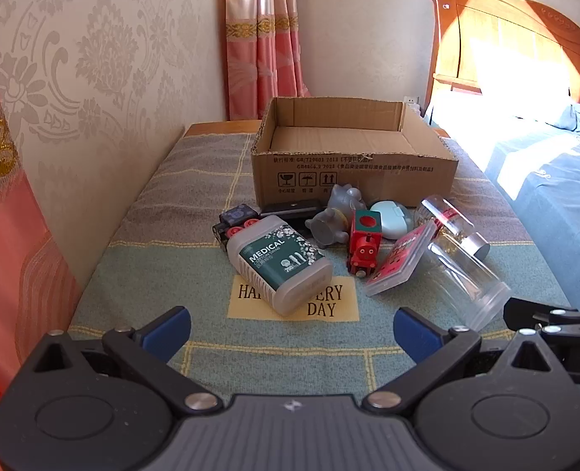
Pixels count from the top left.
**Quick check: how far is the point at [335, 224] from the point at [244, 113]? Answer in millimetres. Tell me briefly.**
Just about 840 millimeters.

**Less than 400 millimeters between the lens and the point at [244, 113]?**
no

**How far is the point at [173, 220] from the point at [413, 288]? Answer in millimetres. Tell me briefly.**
~291 millimeters

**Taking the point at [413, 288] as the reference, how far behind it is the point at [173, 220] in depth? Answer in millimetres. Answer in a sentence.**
It's 80 millimeters deeper.

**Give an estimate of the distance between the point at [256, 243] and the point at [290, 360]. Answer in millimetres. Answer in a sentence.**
I get 109 millimeters.

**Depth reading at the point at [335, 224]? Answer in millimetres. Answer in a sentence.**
The point at [335, 224] sits about 311 millimeters away.

